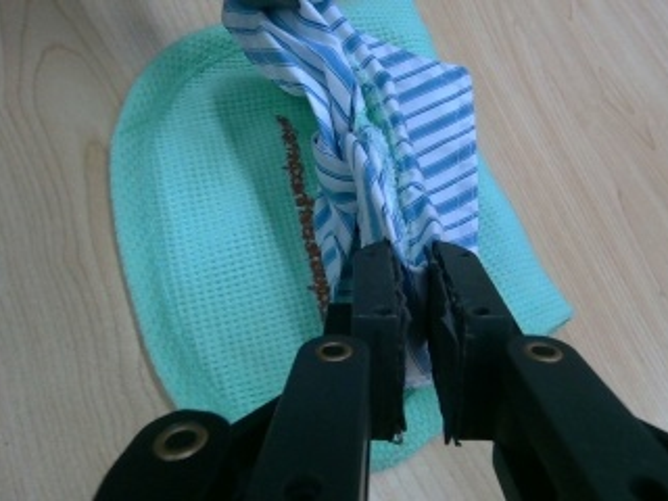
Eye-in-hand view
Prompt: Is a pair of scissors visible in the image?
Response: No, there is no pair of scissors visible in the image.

Prompt: Now find how far point <646, 78> is from the mint-green waffle-weave cloth at <211, 259>. Answer in centimeters. Format: JSON
Response: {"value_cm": 29}

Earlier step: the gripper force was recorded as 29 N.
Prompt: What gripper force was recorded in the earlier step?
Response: 29 N

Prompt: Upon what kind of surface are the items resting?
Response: A light wood-grain surface

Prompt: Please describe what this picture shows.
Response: A black two-fingered gripper is positioned at a blue-and-white striped fabric, which lies over a mint-green textured item with a brown strip on it, on a light wood-grain surface.

